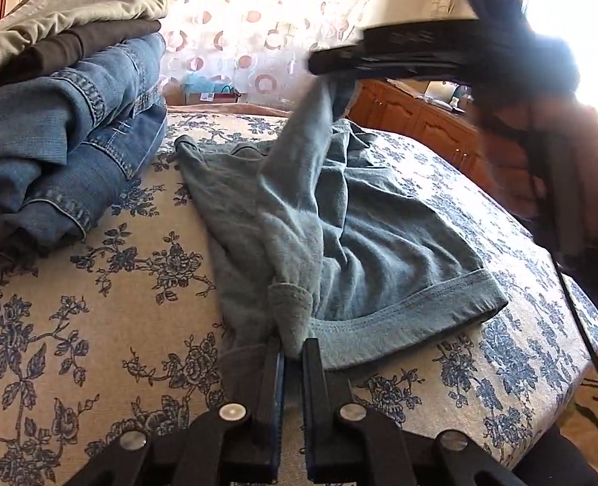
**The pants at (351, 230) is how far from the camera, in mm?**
It's about 232 mm away.

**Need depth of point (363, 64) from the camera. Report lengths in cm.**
It's roughly 18.5 cm from the lens.

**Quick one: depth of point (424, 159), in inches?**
Somewhere near 18.8 in.

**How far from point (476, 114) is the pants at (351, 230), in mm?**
approx 118 mm

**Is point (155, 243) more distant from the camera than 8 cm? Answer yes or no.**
Yes.

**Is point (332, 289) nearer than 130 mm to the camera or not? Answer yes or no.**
No.

